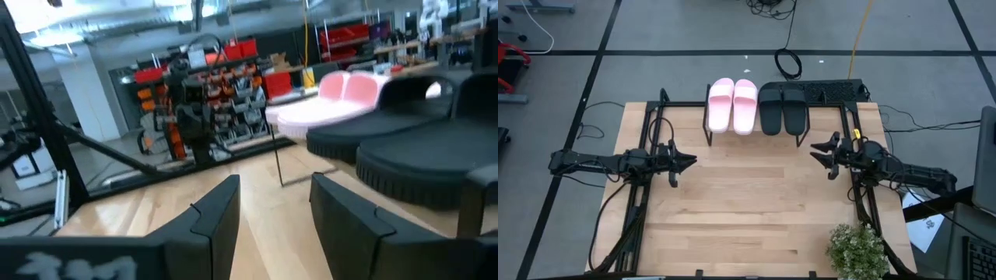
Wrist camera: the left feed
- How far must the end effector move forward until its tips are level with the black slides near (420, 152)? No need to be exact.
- About 0.06 m along the axis.
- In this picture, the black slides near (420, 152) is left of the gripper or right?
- Right, that's it.
